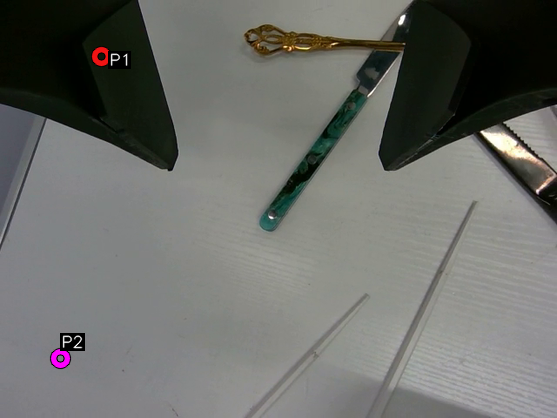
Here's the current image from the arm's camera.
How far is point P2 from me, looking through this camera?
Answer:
Estimated at 0.251 metres.
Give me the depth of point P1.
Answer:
It's 0.085 metres away.
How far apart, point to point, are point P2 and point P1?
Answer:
It comes to 0.252 metres.
